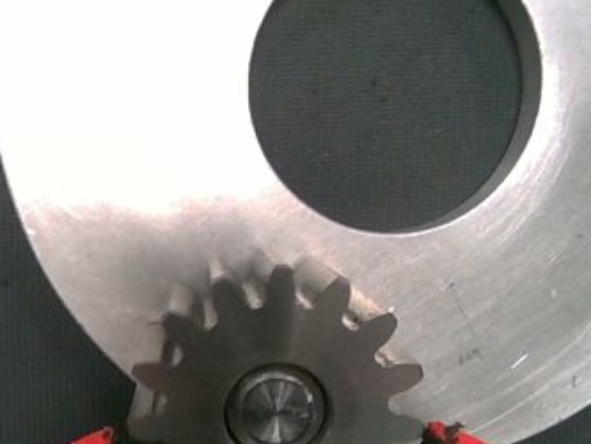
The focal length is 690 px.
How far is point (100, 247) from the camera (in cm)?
11.9
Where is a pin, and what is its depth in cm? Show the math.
Location: (275, 409)
Opposite edges: (228, 411), (323, 411)
Span in pixels = 323 − 228 = 95 px
Physical span ≈ 1.3 cm
Distance from the camera = focal length × physical span / span in pixels = 690 × 1.3 / 95 = 9.4 cm
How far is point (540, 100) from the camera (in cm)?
11.8
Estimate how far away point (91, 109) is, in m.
0.12
